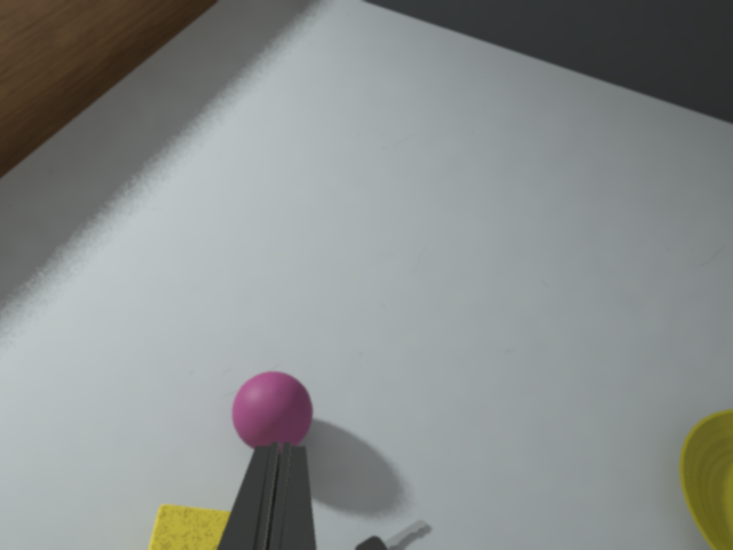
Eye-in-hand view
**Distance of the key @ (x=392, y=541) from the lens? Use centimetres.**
Roughly 46cm from the viewpoint.

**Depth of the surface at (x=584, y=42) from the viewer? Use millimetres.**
That's 872mm.

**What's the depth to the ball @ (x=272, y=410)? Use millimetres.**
455mm, roughly.

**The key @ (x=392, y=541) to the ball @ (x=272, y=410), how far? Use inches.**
Around 5in.

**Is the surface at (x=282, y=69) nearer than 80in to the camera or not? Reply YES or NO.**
YES

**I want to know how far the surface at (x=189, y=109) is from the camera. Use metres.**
It's 0.73m away.

